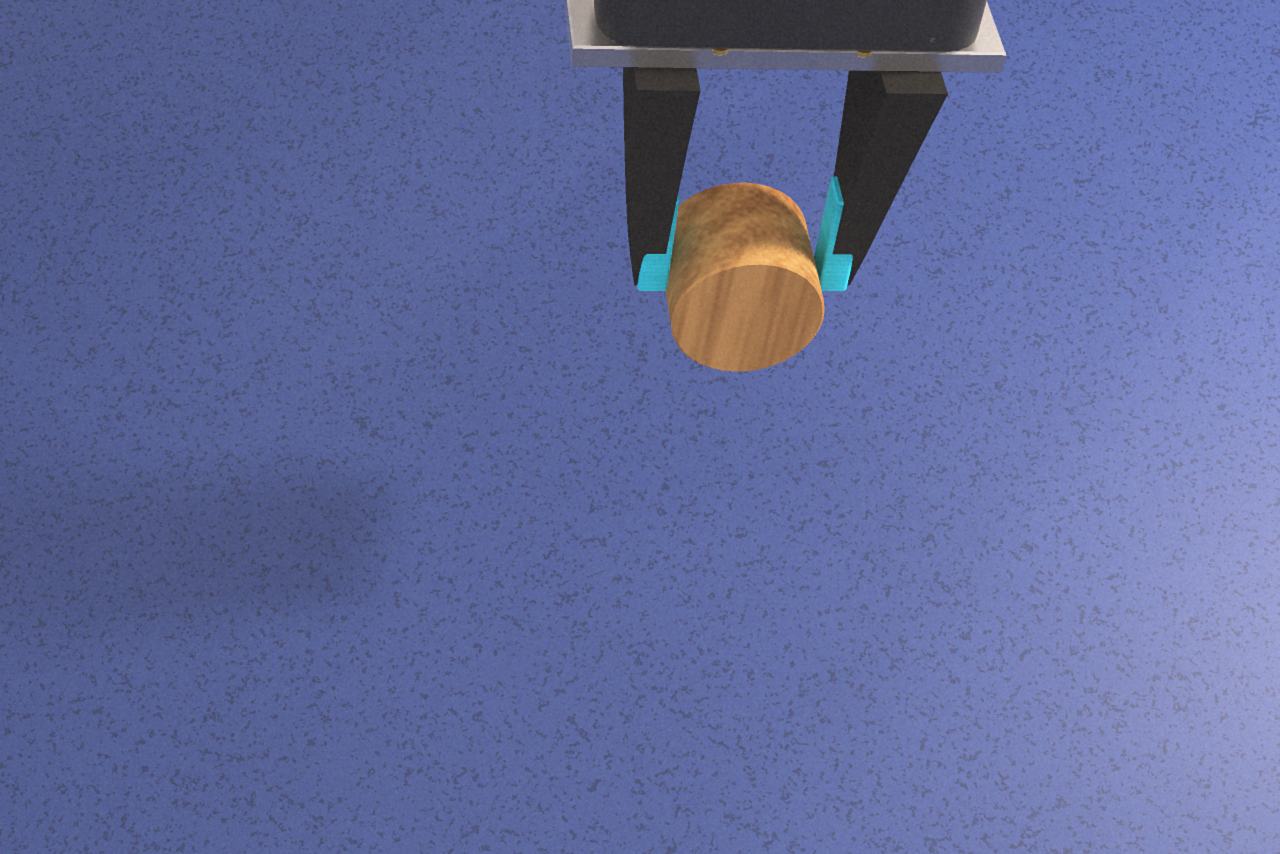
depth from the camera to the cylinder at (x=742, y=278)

Roughly 49.6 cm from the viewpoint.

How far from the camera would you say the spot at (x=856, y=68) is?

Estimated at 45.5 cm.

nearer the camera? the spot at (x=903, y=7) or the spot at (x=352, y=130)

The spot at (x=903, y=7) is in front.

